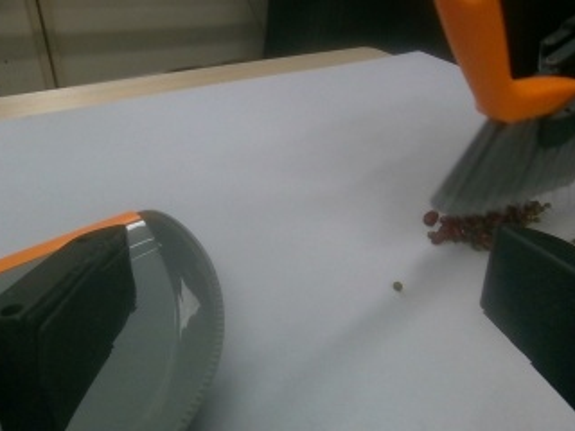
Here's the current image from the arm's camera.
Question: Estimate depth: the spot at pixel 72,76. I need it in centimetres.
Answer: Looks like 134.3cm.

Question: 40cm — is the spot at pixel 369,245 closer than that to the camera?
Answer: Yes

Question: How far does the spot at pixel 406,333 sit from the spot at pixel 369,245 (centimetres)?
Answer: That's roughly 6.7cm.

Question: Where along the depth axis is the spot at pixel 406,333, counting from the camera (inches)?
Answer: It's 8.2in away.

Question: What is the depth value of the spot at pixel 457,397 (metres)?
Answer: I'd say 0.184m.

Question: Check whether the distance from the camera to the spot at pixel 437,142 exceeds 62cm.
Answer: No

